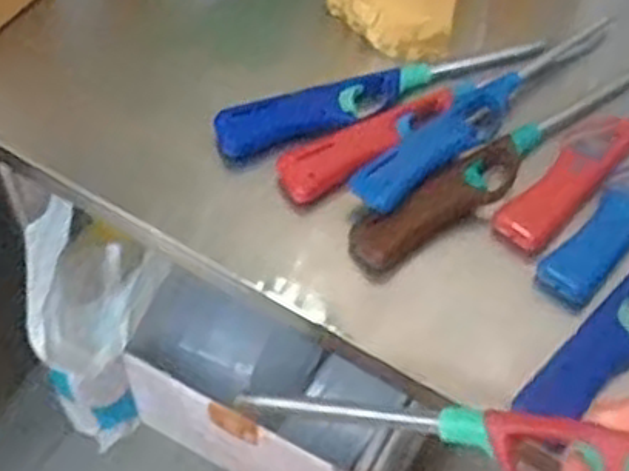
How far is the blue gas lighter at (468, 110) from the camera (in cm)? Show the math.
Edges: (359, 201), (606, 21)
Actual size ≈ 21.0 cm
Apparent size = √((606 - 359)² + (201 - 21)²) = 306 px
Focal length ≈ 970 px
Distance from the camera = focal length × actual size / apparent size = 970 × 21.0 / 306 = 66.6 cm
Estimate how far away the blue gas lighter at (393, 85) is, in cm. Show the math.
Edges: (216, 149), (543, 41)
Actual size ≈ 24.0 cm
Apparent size = √((543 - 216)² + (149 - 41)²) = 344 px
Distance from the camera = focal length × actual size / apparent size = 970 × 24.0 / 344 = 67.7 cm
